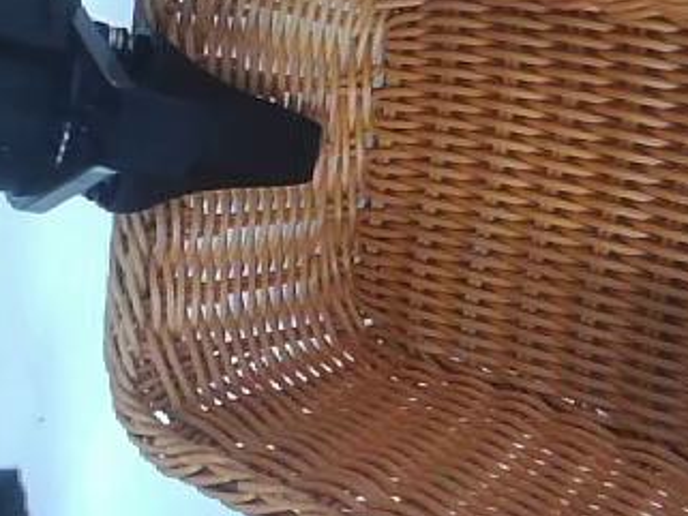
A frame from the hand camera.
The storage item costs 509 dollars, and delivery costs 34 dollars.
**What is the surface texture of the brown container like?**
It has a woven texture made of thin interlaced strands.

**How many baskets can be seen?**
There is one basket in view.

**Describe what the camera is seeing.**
The camera looks into a brown wicker basket that appears empty in the part that is visible. A black gripper finger reaches in from the left, and a pale, bright surface shows outside the basket.

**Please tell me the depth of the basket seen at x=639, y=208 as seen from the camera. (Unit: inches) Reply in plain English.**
It's 12.2 inches away.

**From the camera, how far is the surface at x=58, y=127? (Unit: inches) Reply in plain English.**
Maybe 11.9 inches.

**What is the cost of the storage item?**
The storage item costs 509 dollars.

